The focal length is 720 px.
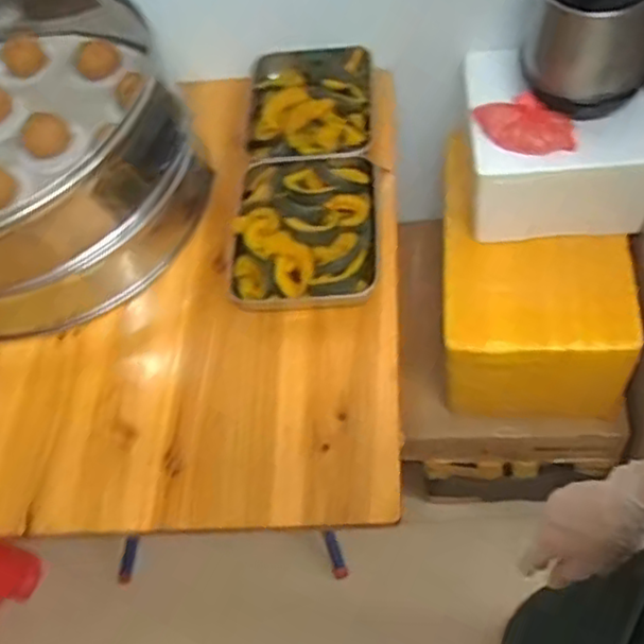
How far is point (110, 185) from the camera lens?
957mm

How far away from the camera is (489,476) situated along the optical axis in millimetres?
1332

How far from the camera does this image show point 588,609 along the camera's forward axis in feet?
2.39

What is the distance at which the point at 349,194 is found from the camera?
969mm

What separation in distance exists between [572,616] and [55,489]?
598 mm

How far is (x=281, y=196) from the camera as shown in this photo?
971mm

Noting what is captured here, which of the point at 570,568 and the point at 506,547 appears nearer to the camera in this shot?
the point at 570,568

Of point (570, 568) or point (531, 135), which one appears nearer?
point (570, 568)

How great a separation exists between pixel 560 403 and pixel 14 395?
827 mm

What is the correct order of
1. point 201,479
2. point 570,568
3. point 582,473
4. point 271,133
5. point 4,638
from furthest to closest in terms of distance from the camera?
1. point 4,638
2. point 582,473
3. point 271,133
4. point 201,479
5. point 570,568

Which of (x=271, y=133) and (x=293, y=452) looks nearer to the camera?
(x=293, y=452)

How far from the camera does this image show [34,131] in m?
0.99

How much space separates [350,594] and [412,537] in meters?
0.17

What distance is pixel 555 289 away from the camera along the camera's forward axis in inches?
45.10

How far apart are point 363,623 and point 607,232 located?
887 mm

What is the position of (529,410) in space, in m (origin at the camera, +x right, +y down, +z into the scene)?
(0.360, 0.151, 1.209)

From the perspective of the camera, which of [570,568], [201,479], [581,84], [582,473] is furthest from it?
[582,473]

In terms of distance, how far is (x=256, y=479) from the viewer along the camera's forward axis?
857 mm

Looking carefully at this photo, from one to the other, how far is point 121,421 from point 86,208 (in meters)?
0.28

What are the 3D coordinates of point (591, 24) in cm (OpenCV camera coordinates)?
(35.1, -38.7, 90.6)

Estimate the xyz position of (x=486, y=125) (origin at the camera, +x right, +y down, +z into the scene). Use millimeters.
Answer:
(244, -290, 1040)

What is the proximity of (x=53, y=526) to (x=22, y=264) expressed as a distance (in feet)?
1.11

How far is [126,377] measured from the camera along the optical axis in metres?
0.96
